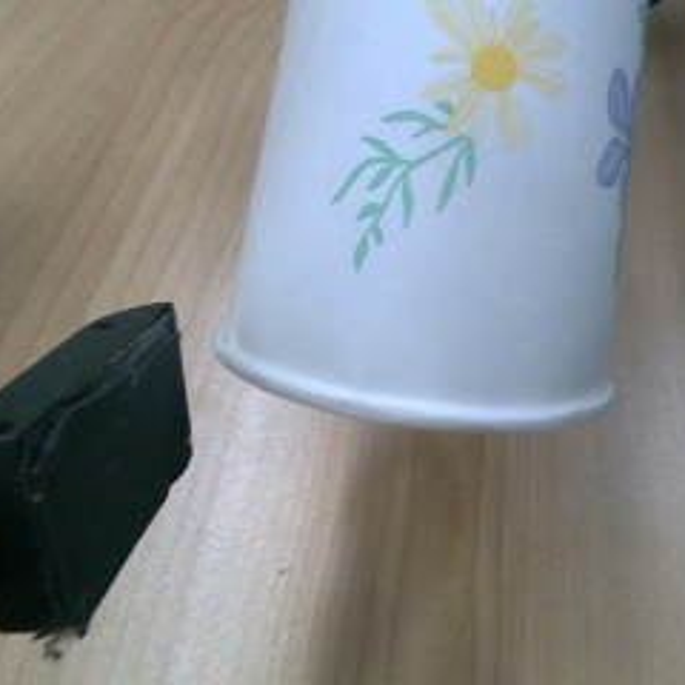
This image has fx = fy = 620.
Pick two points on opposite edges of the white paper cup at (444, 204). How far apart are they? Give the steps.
Actual size ≈ 5.6 cm
Edge pixels: (255, 187), (621, 221)
Size in pixels = √((621 - 255)² + (221 - 187)²) = 368 px
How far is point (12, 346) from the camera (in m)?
0.18
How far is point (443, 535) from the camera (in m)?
0.15
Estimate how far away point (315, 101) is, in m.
0.09
